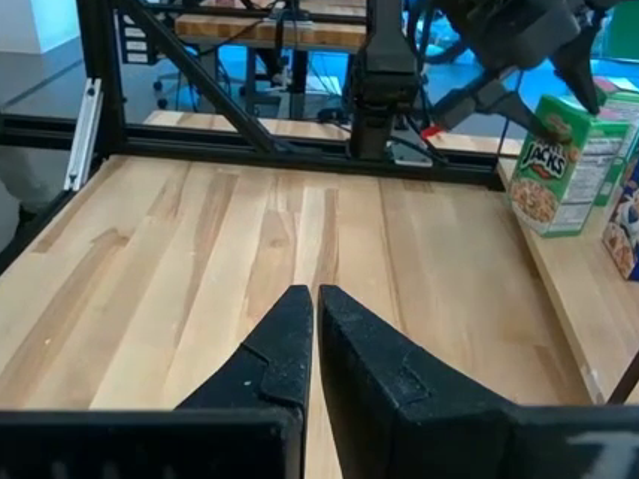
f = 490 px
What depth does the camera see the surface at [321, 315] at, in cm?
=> 9.2
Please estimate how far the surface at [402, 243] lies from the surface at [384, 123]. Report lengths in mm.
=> 190
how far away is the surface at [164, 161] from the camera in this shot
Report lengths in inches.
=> 26.0
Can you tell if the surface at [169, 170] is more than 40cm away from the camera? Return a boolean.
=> True
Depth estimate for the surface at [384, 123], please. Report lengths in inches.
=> 25.5
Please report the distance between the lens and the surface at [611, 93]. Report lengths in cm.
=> 50.2
